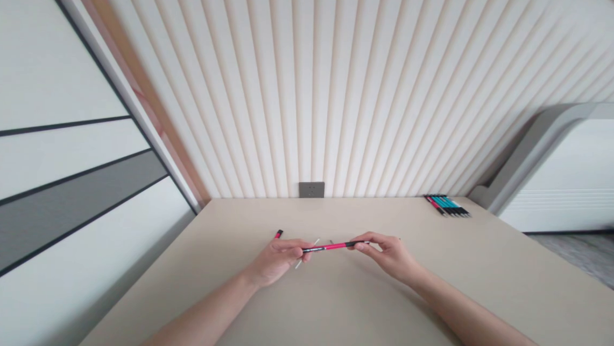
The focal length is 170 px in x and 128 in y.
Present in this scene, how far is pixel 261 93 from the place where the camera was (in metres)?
0.978

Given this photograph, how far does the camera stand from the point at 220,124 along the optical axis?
1.116 m

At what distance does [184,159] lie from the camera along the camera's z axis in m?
0.509

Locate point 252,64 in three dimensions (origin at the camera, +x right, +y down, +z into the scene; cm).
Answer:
(-28.5, -75.5, 89.8)

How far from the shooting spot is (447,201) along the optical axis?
0.590 metres

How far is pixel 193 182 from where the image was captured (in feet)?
1.843

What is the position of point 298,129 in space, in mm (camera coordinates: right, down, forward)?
(-21, -152, 451)

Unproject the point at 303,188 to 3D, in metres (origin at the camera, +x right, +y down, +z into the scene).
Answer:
(-0.012, 0.070, 0.583)

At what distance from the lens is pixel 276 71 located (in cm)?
91.4

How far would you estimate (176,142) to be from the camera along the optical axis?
0.475 meters

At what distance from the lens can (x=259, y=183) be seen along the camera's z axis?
1.394 m

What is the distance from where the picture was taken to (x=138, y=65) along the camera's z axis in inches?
13.97
